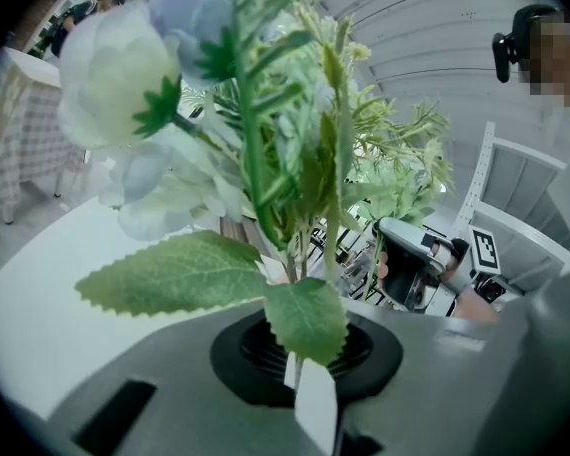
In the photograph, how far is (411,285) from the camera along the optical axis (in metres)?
0.16

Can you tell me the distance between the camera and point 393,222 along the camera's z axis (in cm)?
17.5

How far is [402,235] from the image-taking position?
0.532 feet

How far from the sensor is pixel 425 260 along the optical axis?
145 millimetres
